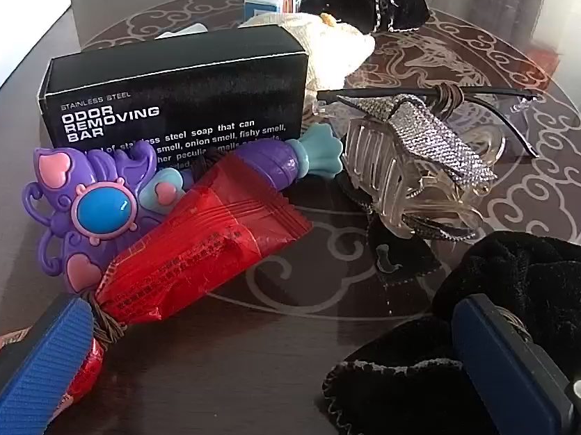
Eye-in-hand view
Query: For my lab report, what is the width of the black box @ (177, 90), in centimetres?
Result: 6.2 centimetres
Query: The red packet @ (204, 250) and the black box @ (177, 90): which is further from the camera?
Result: the black box
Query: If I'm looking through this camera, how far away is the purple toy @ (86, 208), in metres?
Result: 0.159 metres
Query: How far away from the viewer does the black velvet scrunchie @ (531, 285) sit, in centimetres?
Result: 13.0 centimetres
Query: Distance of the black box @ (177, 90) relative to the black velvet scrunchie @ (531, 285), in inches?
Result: 6.4 inches
